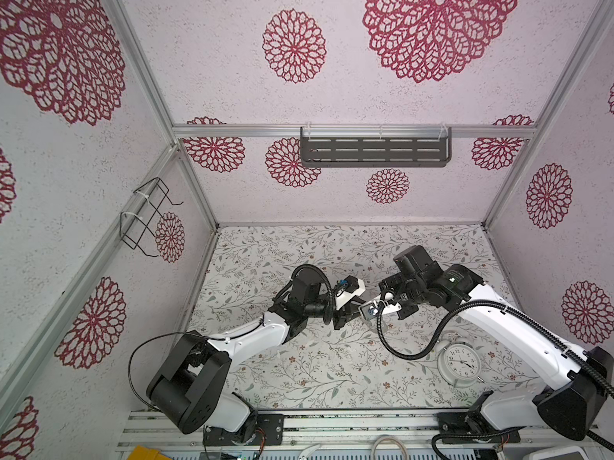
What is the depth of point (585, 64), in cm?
78.5
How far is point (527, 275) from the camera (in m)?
1.03
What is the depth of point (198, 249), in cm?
117.5
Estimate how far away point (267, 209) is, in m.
1.22
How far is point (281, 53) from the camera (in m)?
0.79
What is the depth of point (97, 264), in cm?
63.8
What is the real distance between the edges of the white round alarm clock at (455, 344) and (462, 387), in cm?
11.4
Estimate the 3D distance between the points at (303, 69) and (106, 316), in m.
0.83
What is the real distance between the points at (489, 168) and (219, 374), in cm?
110.5
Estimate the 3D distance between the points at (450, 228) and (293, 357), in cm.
82.5
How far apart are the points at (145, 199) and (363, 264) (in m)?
0.72
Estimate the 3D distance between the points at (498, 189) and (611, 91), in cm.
45.6
